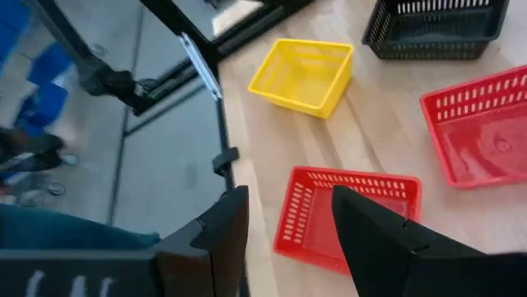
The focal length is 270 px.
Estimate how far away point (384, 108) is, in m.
0.381
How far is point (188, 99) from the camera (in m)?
2.156
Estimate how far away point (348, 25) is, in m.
0.474
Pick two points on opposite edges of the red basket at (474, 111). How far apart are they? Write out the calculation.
Physical size ≈ 10.9 cm
Opposite edges: (472, 80), (502, 183)
Size in the image = √((502 − 472)² + (183 − 80)²) = 107 px
